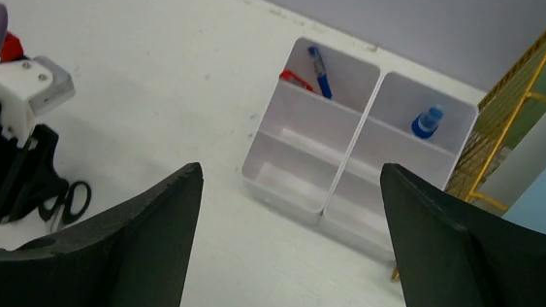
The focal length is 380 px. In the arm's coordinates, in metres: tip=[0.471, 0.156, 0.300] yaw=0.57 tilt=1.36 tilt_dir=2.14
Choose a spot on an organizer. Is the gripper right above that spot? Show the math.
Organizer: at (301, 170)
Spot straight below the gripper: (289, 275)
Gap right in the image ≈ 0.014 m
Gap up in the image ≈ 0.106 m
Image right, in the arm's axes = (cos(yaw), sin(yaw)) = (cos(0.57), sin(0.57)) = (0.842, 0.540)
Image up, in the arm's axes = (-sin(yaw), cos(yaw)) = (-0.540, 0.842)
Move = gap right × image right + gap up × image up = 0.014 × (0.842, 0.540) + 0.106 × (-0.540, 0.842) = (-0.045, 0.097) m
Target = tip + move = (0.471, 0.156) + (-0.045, 0.097) = (0.426, 0.253) m
Distance to move = √((-0.045)² + 0.097²) = 0.107 m
Lined up (within 0.02 m)? 0.107 ≥ 0.02, so no
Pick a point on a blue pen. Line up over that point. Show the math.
Blue pen: at (319, 71)
Spot straight below the gripper: (289, 275)
Gap right in the image ≈ 0.032 m
Gap up in the image ≈ 0.187 m
Image right, in the arm's axes = (cos(yaw), sin(yaw)) = (cos(0.57), sin(0.57)) = (0.842, 0.540)
Image up, in the arm's axes = (-sin(yaw), cos(yaw)) = (-0.540, 0.842)
Move = gap right × image right + gap up × image up = 0.032 × (0.842, 0.540) + 0.187 × (-0.540, 0.842) = (-0.074, 0.175) m
Target = tip + move = (0.471, 0.156) + (-0.074, 0.175) = (0.397, 0.331) m
Distance to move = √((-0.074)² + 0.175²) = 0.190 m
Lined up before moving (within 0.02 m)? 0.190 ≥ 0.02, so no
